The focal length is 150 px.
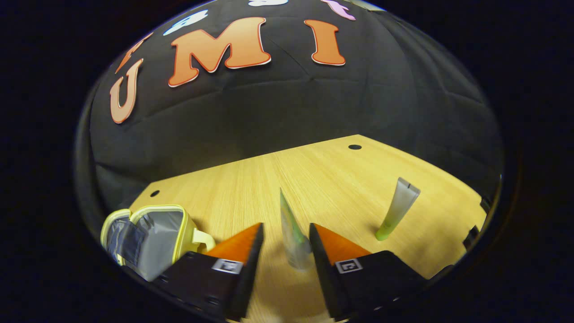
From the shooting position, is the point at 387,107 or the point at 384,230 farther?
the point at 387,107

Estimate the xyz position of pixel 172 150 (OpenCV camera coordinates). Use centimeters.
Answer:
(-48.9, -6.4, 47.0)

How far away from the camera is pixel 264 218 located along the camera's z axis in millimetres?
273

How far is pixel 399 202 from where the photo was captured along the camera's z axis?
0.13 metres

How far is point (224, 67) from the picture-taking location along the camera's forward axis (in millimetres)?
354

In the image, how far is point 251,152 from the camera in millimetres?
588

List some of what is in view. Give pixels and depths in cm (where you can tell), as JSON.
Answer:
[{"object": "desk", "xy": [332, 179], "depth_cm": 36.7}, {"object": "upright tube", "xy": [293, 237]}, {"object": "opened suitcase", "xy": [152, 235]}]

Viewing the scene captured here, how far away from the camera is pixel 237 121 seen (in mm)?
494

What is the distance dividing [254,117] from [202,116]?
0.20m

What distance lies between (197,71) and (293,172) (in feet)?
1.73

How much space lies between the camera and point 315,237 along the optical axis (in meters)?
0.11

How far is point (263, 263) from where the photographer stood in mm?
173

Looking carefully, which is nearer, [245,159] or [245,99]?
[245,99]

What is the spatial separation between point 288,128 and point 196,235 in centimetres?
51.6

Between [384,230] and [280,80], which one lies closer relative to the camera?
[384,230]

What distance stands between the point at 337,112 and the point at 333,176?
37.4 centimetres

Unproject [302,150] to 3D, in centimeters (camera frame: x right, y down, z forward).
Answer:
(6.5, -6.4, 58.5)

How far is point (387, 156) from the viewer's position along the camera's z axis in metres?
0.42
